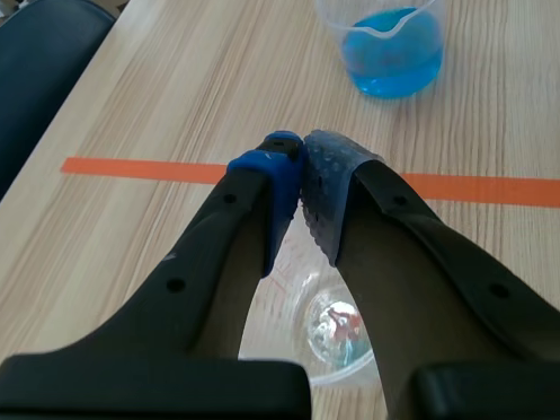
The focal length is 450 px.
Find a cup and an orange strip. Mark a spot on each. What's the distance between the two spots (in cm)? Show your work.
Cup: pixel (382, 1), depth ≈ 36.5 cm
Orange strip: pixel (509, 191), depth ≈ 28.0 cm
Gap across the image ≈ 16.1 cm
Depth gap = 36.5 - 28.0 = 8.5 cm
Straight-line distance = √(gap across the image² + depth gap²) = √(16.1² + 8.5²) = 18.2 cm
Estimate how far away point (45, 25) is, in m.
0.589
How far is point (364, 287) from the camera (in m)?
0.102
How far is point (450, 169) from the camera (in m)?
0.305
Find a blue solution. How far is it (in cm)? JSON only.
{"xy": [394, 67], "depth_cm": 31.7}
